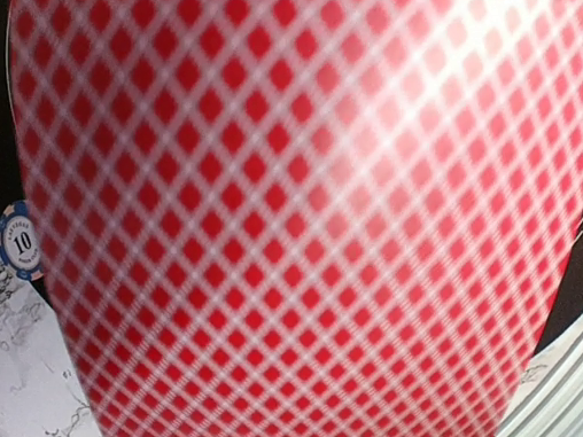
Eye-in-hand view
* **the point at column 111, row 18 camera range:** 3.2 cm
* **Euclidean distance the point at column 348, row 193 to the point at column 111, row 18:** 3.0 cm
* **the point at column 37, row 281–the point at column 566, row 278 distance:** 31.1 cm
* **the point at column 37, row 281 depth from viewpoint:** 19.1 cm
* **the point at column 24, row 229 camera distance:** 16.6 cm
* **the point at column 566, row 278 z-depth:** 18.9 cm
